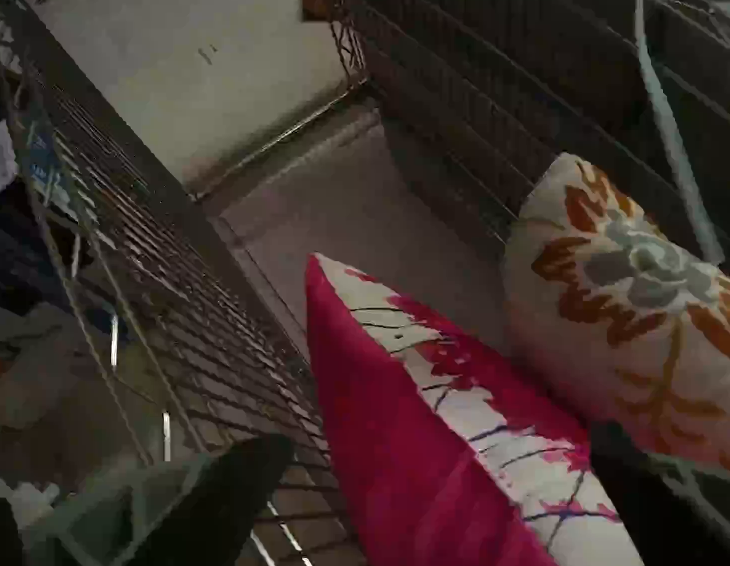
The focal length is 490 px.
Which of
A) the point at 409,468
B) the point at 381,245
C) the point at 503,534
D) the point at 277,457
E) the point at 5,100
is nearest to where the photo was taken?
the point at 277,457

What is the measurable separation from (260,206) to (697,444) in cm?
94.1

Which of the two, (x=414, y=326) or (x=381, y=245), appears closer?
(x=414, y=326)

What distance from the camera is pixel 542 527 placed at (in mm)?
180

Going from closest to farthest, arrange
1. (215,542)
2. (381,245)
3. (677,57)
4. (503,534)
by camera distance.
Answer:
(215,542), (503,534), (677,57), (381,245)

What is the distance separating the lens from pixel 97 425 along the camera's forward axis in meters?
0.777

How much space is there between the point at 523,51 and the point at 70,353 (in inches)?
21.34

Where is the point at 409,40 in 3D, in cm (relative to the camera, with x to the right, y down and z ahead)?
(5.1, -30.7, 60.7)

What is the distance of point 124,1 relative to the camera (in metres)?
1.341

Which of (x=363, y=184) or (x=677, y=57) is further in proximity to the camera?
(x=363, y=184)

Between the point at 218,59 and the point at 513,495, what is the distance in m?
1.139

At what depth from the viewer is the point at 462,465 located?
23.2 cm

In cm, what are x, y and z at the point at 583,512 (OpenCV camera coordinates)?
(8.7, 9.4, 18.0)

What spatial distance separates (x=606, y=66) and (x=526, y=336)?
239 millimetres

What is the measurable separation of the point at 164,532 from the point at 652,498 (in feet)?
0.273

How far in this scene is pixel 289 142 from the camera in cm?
85.4

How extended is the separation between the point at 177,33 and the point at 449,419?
1.268 metres

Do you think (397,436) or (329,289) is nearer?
(397,436)

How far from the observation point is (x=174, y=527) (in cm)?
7.8

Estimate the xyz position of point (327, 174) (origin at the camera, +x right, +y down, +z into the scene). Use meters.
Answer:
(-0.080, -0.225, 1.017)

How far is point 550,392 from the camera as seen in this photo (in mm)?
283

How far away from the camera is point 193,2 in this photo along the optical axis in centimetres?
125.0

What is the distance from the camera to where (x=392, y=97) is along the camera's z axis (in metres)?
0.775
